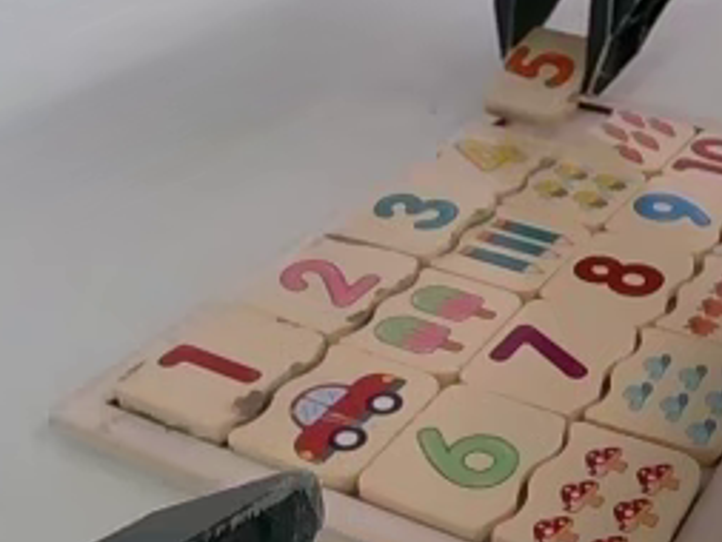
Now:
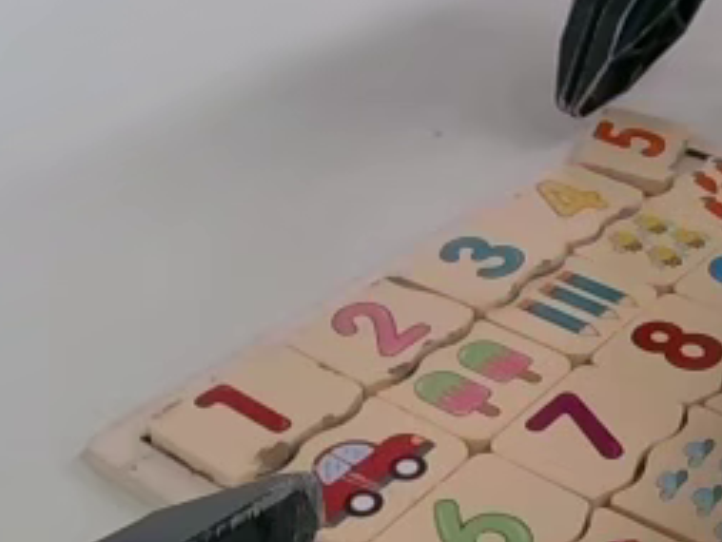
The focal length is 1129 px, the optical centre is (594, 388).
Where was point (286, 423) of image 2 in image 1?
[256, 374]
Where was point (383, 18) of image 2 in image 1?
[385, 3]
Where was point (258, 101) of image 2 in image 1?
[256, 77]
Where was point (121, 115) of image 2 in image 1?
[121, 89]
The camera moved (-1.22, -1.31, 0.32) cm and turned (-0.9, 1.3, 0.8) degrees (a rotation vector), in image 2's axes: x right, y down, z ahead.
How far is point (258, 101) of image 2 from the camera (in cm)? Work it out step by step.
Match in image 1: (256, 77)
Lens distortion: small
Corrected for the turn = (256, 77) rotated by (0.9, -1.3, -0.8) degrees = (222, 61)
Parallax in y = 61 - 101 = -40 px
Pixels from centre = 61 - 388 = -327 px
Depth = (focal length · move down - pixels from centre · move ahead) / parallax = (1129 · (-1.31) - (-327) · 0.32) / (-40) = (-1478.99 - (-104.64)) / (-40) = -1374.35 / (-40) = 34.4 cm
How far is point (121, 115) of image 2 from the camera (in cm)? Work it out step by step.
Match in image 1: (121, 89)
Lens distortion: small
Corrected for the turn = (121, 89) rotated by (0.9, -1.3, -0.8) degrees = (84, 74)
Parallax in y = 74 - 115 = -41 px
Pixels from centre = 74 - 388 = -314 px
Depth = (focal length · move down - pixels from centre · move ahead) / parallax = (1129 · (-1.31) - (-314) · 0.32) / (-41) = (-1478.99 - (-100.48)) / (-41) = -1378.51 / (-41) = 33.6 cm
